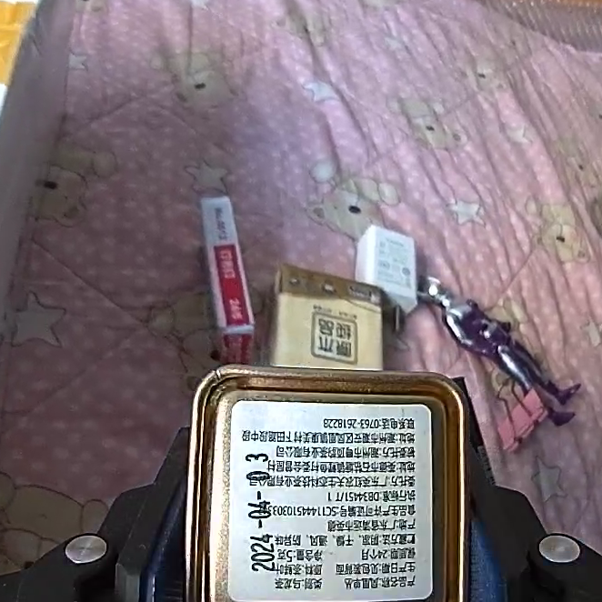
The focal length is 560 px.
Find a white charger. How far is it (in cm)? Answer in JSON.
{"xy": [382, 253], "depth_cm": 29.7}
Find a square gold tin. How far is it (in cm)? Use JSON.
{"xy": [326, 482], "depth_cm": 8.5}
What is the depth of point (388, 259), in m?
0.30
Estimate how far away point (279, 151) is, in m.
0.34
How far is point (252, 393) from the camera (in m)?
0.09
